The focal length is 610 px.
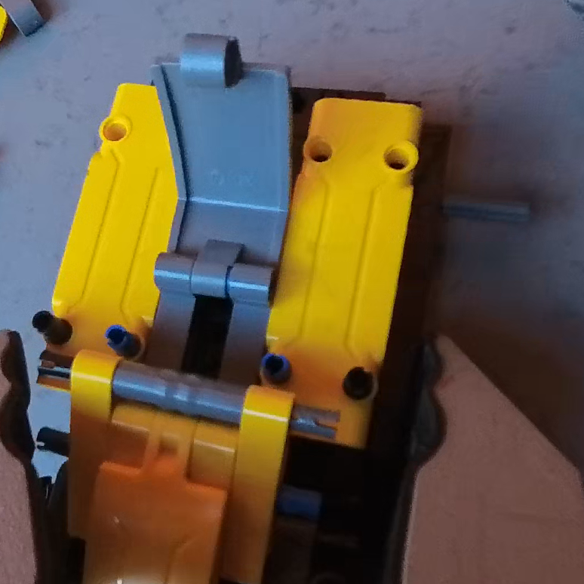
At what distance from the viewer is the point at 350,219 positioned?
0.131 meters

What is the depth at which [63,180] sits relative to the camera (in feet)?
0.581

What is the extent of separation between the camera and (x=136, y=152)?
139mm

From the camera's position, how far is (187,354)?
0.399 ft

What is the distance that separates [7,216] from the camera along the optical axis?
17.5 cm

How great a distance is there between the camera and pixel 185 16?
0.191 m

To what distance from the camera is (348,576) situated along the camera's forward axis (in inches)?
4.51

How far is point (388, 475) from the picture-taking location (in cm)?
12.9

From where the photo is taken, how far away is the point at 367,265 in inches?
5.03
